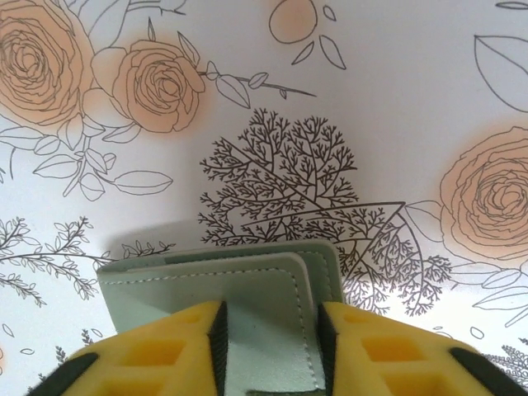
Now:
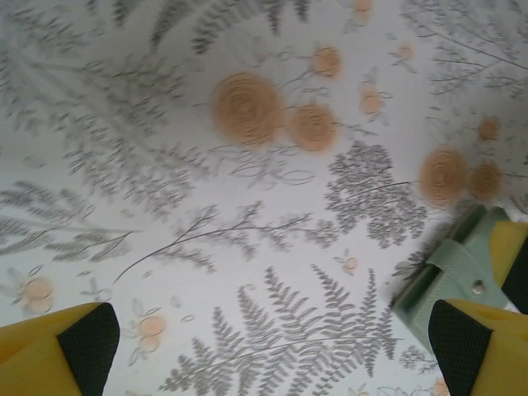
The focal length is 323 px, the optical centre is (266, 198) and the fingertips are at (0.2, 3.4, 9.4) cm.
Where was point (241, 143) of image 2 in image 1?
[37, 123]
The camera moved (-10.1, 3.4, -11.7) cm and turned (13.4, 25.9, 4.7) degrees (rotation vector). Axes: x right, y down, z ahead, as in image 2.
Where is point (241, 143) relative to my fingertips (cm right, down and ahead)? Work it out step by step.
Same point in image 1: (37, 123)
Lens distortion: small
Corrected for the turn = (37, 123) rotated by (-13.4, -25.9, -4.7) degrees = (-313, 217)
Parallax in x = -313 − 241 = -554 px
Pixels from centre = -313 − 266 = -579 px
Depth = (focal length × move right − pixels from centre × move ahead) / parallax = (323 × (-10.1) − (-579) × (-11.7)) / (-554) = (-3262.3 − 6774.3) / (-554) = -10036.6 / (-554) = 18.1 cm
Right of the camera = (x − centre x) × depth / focal length = (241 − 266) × 18.1 / 323 = -1.4 cm
Down from the camera = (y − centre y) × depth / focal length = (143 − 198) × 18.1 / 323 = -3.1 cm
From the fingertips = (right, down, depth) − fingertips = (-1.4, -3.1, 18.1) − (0.2, 3.4, 9.4) = (-1.6, -6.5, 8.7) cm
Between the fingers? no
